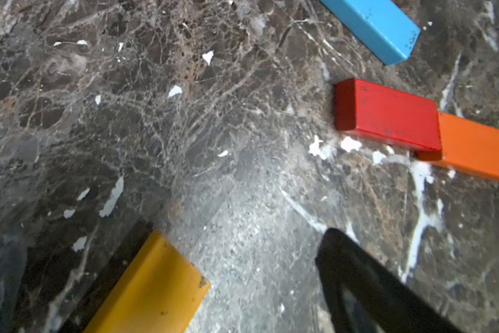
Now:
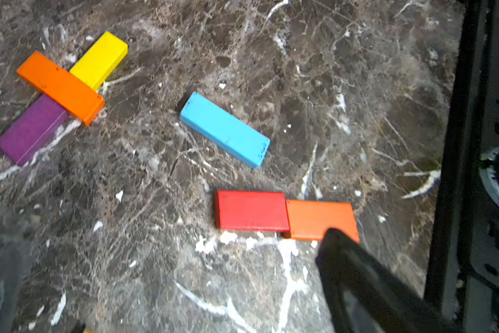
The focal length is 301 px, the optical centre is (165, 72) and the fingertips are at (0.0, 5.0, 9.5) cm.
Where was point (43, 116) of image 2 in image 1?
out of view
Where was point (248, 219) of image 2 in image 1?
[390, 125]
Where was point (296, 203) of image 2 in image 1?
[450, 119]
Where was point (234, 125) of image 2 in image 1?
out of view
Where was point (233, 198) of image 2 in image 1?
[375, 94]
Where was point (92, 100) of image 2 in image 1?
out of view
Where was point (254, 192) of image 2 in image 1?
[400, 93]
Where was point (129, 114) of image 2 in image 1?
out of view
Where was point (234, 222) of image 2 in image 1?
[372, 125]
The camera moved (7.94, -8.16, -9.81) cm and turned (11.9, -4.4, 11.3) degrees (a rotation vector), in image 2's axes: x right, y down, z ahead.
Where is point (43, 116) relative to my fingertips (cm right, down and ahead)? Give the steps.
Match in image 1: out of view, so can't triangulate
Depth by eye ≈ 27.9 cm
Right of the camera ≈ -11.3 cm
Down from the camera ≈ 3.8 cm
Offset = (right, down, depth) - fingertips = (-11.3, 3.8, 27.9) - (0.0, 5.0, 9.5) = (-11.3, -1.2, 18.4) cm
Is that point where the fingertips would close? no
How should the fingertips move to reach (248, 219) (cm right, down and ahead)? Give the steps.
Match in image 1: (390, 125)
Lens distortion: small
Corrected for the turn = (390, 125) rotated by (-11.9, 4.4, -11.3) degrees = (454, 144)
Shift in x = 454 - 248 = 206 px
Pixels from centre = 454 - 165 = 289 px
Depth = (focal length · move right - pixels from centre · move ahead) / shift = (301 · 7.94 - 289 · (-9.81)) / 206 = (2389.94 - (-2835.09)) / 206 = 5225.03 / 206 = 25.4 cm
Right of the camera ≈ 7.0 cm
Down from the camera ≈ 11.7 cm
Offset = (right, down, depth) - fingertips = (7.0, 11.7, 25.4) - (0.0, 5.0, 9.5) = (7.0, 6.7, 15.9) cm
Is that point where the fingertips would close? no
